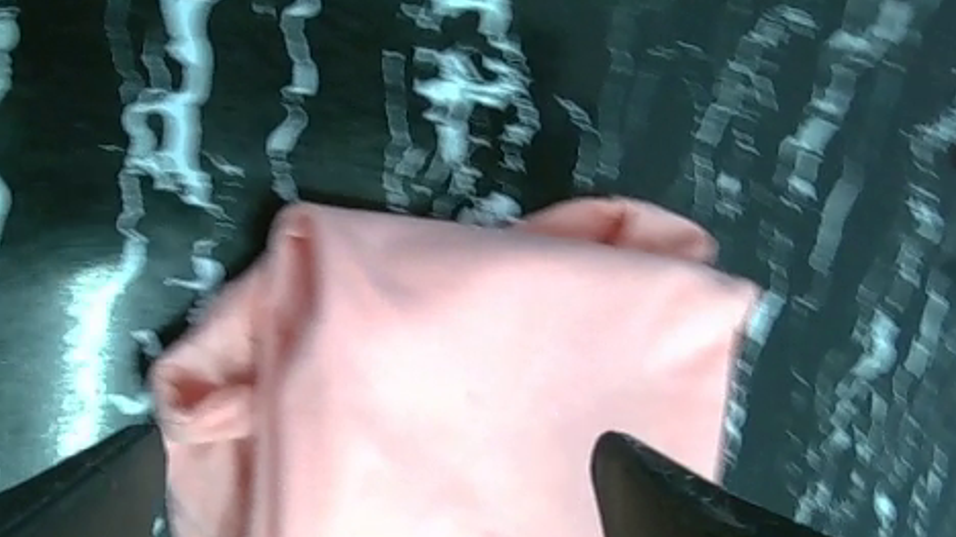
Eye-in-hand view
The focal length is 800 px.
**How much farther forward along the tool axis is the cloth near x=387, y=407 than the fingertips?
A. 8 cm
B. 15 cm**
A.

